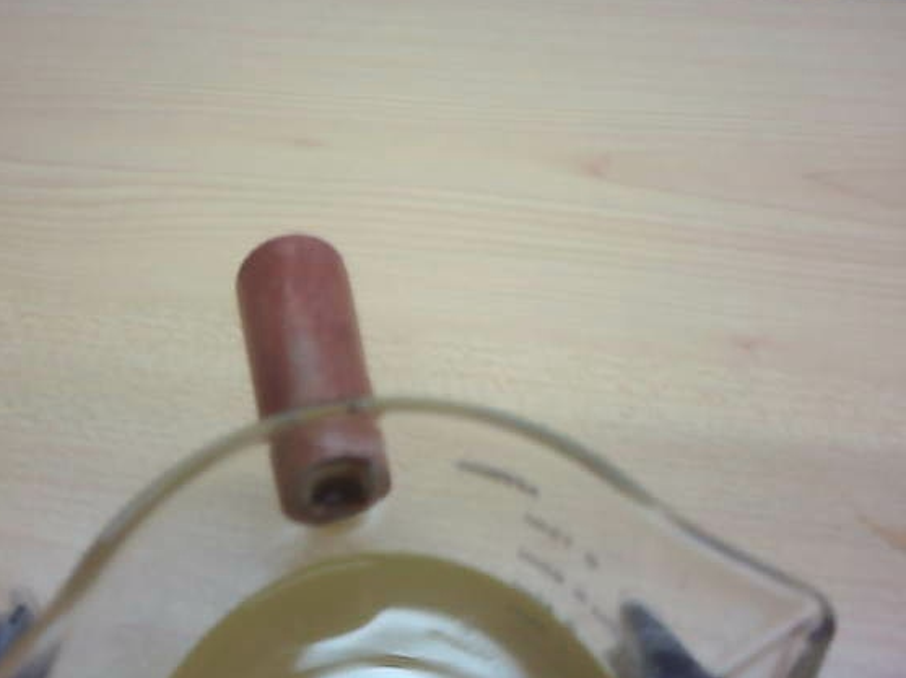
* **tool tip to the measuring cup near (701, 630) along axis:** 1.4 centimetres
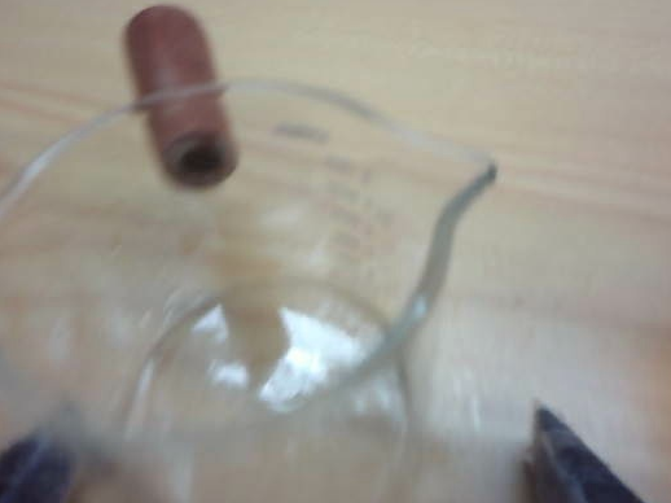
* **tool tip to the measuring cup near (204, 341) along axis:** 2.6 centimetres
